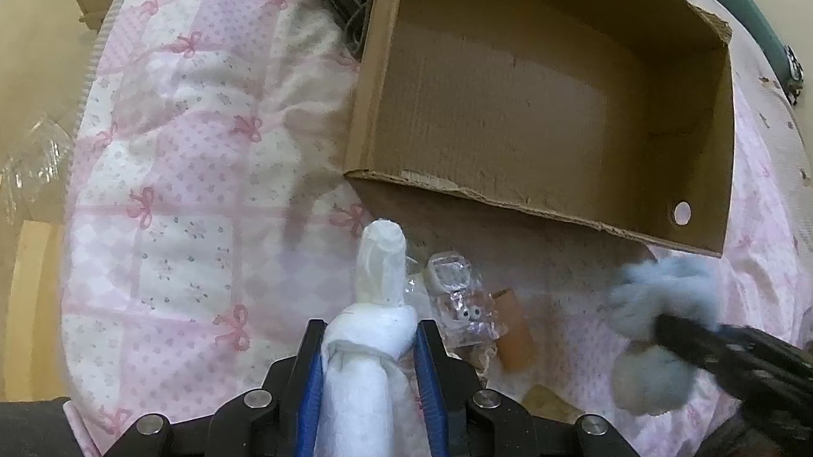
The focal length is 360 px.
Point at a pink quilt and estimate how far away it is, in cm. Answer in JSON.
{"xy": [169, 164], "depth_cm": 18.8}
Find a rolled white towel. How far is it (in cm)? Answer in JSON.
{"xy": [367, 388], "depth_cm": 9.3}
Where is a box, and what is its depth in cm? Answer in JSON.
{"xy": [541, 81], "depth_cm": 24.1}
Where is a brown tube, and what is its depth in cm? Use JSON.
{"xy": [511, 335], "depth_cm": 20.4}
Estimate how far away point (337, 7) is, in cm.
24.7
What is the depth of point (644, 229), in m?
0.261
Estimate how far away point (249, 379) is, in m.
0.173
